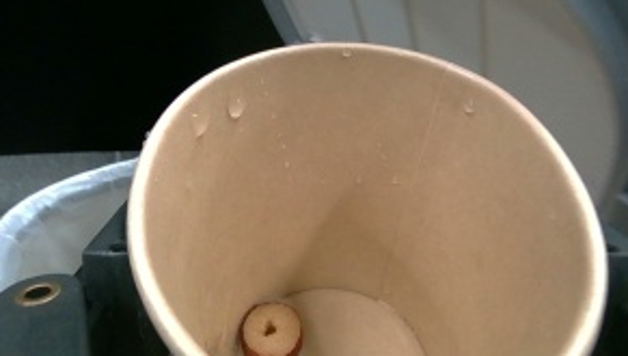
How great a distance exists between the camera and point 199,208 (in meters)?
0.09

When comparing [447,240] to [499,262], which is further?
[447,240]

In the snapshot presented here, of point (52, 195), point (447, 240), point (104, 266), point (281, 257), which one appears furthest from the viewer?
point (52, 195)

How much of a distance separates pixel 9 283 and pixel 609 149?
0.21 metres

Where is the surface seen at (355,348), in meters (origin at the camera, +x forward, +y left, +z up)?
(0.139, -0.012, -0.050)

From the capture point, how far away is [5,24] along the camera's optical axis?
1049mm

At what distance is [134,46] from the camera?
1.15 meters

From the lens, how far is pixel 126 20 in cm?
110.8

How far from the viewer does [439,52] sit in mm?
170

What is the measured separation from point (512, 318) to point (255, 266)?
2.85 inches

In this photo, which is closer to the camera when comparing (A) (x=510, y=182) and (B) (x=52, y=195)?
(A) (x=510, y=182)

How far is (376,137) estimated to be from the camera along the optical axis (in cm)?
11.3

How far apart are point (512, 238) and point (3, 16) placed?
4.163 feet

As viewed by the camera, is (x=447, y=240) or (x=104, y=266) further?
(x=447, y=240)

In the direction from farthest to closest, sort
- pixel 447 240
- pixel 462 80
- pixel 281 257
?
pixel 281 257, pixel 447 240, pixel 462 80

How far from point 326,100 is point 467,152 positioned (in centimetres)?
3.2

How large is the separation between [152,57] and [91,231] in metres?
1.04

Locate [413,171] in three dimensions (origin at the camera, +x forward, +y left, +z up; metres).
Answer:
(0.114, -0.024, 0.002)

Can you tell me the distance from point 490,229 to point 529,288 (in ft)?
0.05

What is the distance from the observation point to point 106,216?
0.798 ft

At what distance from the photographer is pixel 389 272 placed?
14.6cm

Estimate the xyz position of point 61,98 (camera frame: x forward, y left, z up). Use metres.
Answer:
(1.192, 0.659, 0.208)

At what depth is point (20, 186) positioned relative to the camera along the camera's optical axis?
1.43m
